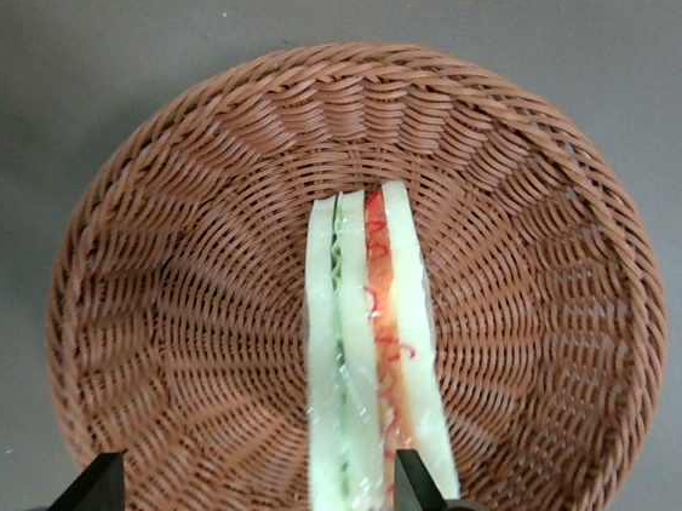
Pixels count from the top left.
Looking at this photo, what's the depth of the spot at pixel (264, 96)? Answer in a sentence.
The camera depth at the spot at pixel (264, 96) is 0.207 m.
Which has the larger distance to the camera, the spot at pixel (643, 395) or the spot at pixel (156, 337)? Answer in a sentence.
Ranking the spot at pixel (643, 395) and the spot at pixel (156, 337) by depth, the farther comes out as the spot at pixel (156, 337).
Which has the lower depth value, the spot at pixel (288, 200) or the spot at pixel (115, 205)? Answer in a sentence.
Of the spot at pixel (288, 200) and the spot at pixel (115, 205), the lower depth value goes to the spot at pixel (115, 205).
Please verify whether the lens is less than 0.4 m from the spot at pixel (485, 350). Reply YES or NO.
YES
